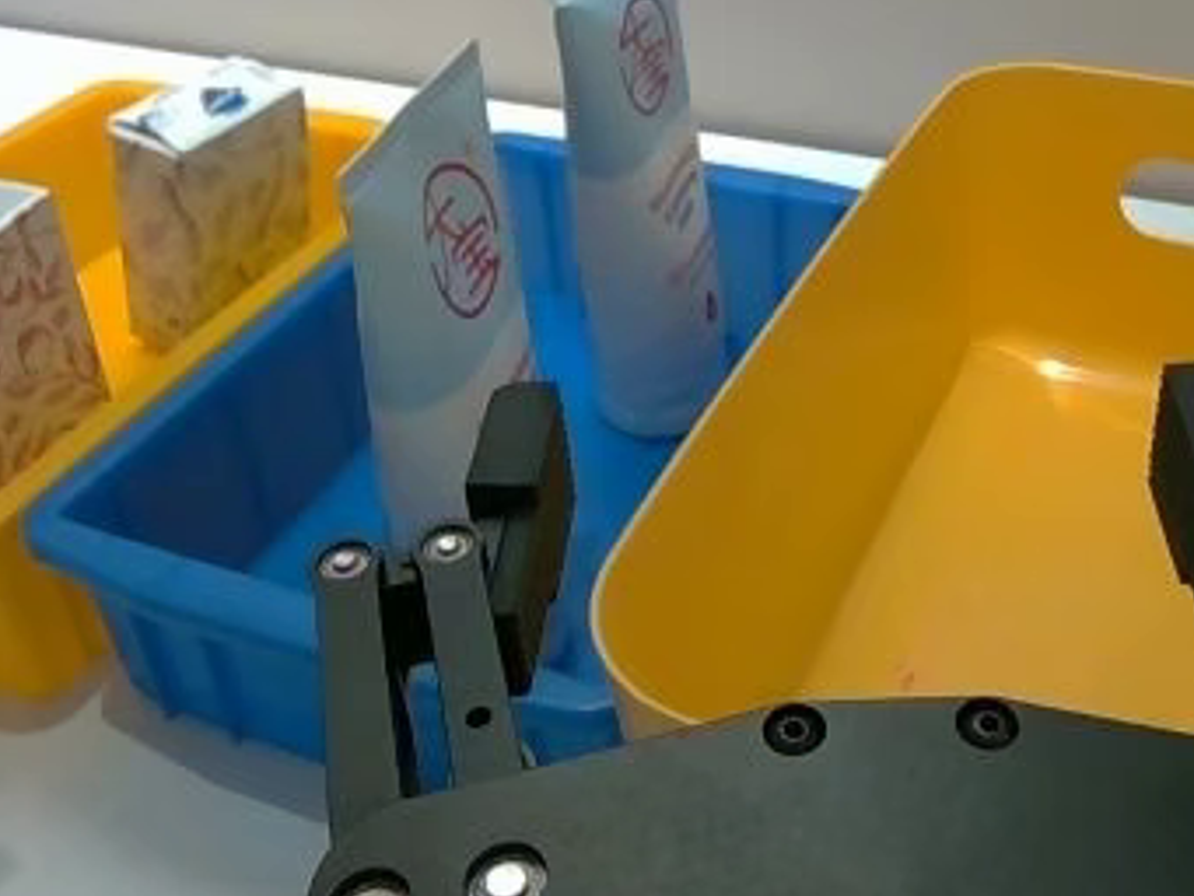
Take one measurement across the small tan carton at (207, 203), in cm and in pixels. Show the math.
True size ≈ 6.4 cm
Endpoints: (121, 209), (306, 198)
Size in pixels = √((306 - 121)² + (209 - 198)²) = 185 px
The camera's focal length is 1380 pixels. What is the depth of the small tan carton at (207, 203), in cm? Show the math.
Depth = focal length · true size / size in pixels = 1380 · 6.4 / 185 = 47.7 cm
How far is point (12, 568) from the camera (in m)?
0.353
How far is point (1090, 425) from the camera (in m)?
0.463
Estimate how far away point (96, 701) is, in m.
0.382
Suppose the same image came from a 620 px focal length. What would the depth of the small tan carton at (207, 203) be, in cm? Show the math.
Depth = focal length · true size / size in pixels = 620 · 6.4 / 185 = 21.4 cm
